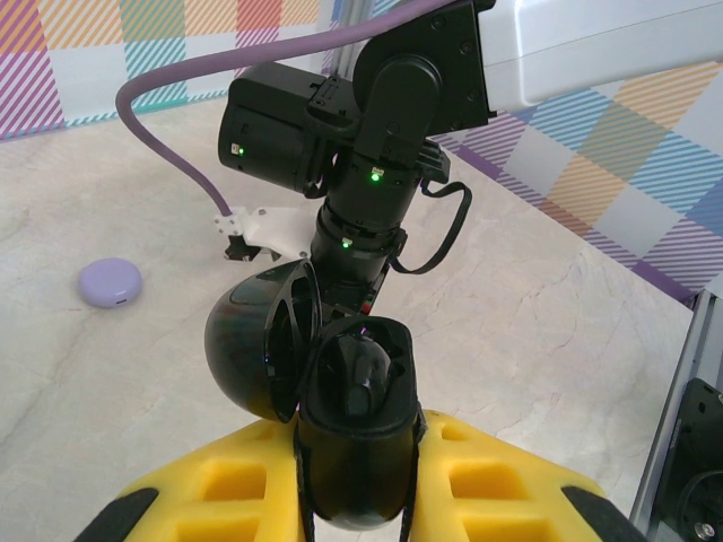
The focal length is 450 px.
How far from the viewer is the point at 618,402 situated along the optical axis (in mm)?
456

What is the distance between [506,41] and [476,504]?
20.4cm

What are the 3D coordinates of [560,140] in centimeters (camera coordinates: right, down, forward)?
(32.4, -20.8, 69.4)

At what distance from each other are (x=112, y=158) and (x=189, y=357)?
29.1cm

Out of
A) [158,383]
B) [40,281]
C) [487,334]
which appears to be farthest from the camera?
[487,334]

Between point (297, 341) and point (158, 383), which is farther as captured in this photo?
point (158, 383)

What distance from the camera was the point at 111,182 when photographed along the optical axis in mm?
489

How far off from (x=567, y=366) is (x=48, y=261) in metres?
0.52

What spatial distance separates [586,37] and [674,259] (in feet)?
1.97

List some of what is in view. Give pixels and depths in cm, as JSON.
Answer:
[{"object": "glossy black case", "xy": [353, 503], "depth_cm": 6.9}, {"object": "pale marbled tabletop", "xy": [565, 339], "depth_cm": 50.1}, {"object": "smooth lilac case", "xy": [111, 281], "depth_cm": 38.2}, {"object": "seated earbud", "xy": [362, 378], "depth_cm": 6.8}]

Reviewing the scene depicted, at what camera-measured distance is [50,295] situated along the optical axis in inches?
14.83

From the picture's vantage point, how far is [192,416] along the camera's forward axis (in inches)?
13.30

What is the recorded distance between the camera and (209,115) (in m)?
0.63

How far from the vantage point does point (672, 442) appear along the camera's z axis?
0.44 m

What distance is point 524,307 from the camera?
0.52 metres

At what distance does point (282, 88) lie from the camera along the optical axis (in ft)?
0.83

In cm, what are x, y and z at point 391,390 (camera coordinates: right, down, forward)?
(0.6, 2.0, 7.4)

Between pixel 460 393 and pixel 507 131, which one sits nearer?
pixel 460 393
